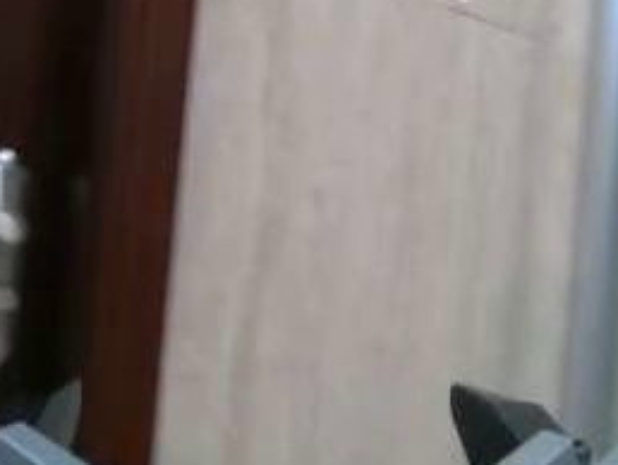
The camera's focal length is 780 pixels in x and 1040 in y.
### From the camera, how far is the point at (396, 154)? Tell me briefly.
29.8 in or so.

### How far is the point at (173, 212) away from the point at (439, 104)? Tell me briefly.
Roughly 11.8 in.

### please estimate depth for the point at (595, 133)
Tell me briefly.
Looks like 34.6 in.

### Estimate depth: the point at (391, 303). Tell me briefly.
Close to 29.9 in.

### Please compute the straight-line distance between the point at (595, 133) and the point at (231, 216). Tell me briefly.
About 17.2 in, straight-line.

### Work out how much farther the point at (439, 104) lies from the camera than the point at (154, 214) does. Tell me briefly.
The gap is 6.8 in.

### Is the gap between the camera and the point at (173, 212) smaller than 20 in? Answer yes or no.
No.

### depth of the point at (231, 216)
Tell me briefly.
26.3 in or so.

